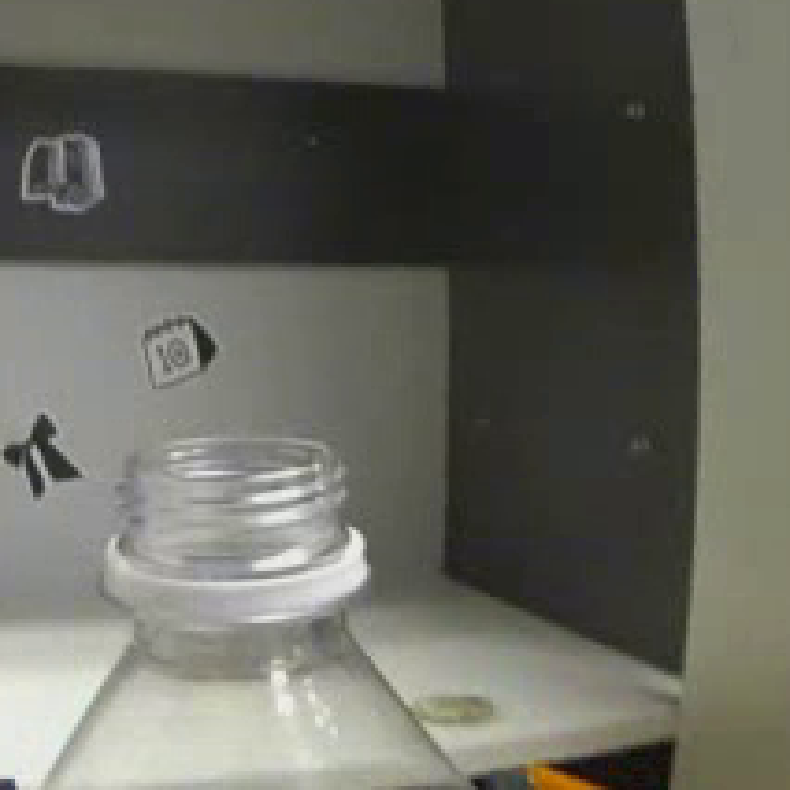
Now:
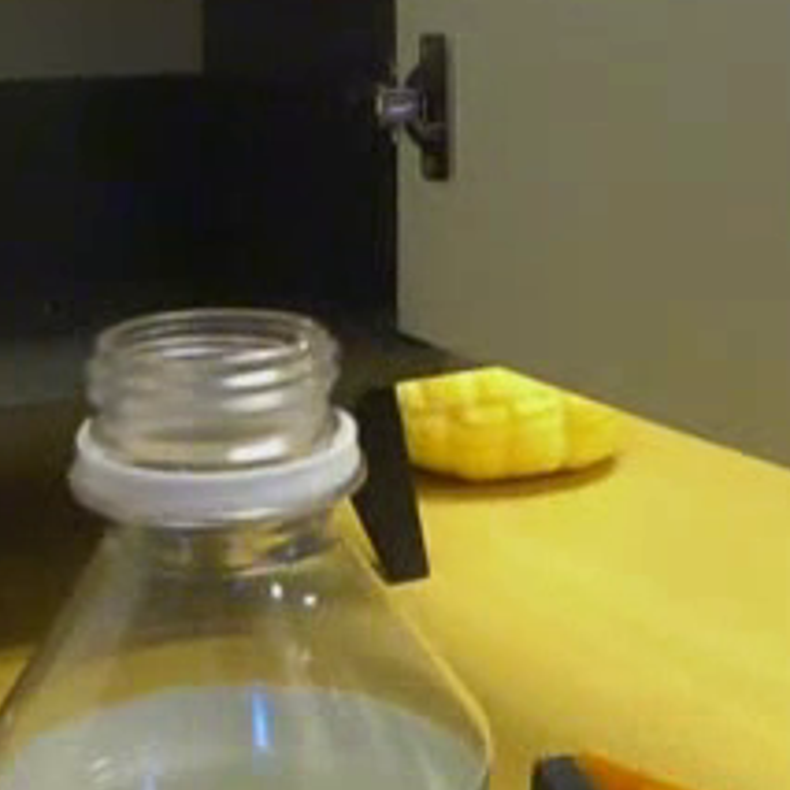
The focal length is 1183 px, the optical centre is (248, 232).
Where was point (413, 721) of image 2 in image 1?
moved
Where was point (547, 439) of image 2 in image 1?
out of view
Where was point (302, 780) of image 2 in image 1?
moved
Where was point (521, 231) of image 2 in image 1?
out of view
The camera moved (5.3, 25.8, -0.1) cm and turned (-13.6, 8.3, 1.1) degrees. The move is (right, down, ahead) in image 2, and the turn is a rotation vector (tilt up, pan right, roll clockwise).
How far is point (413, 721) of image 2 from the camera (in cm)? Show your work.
In image 1: it moved, so can't triangulate
Estimated depth ≈ 12.6 cm
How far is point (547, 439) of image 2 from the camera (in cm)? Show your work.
In image 1: out of view, so can't triangulate
Estimated depth ≈ 58.7 cm
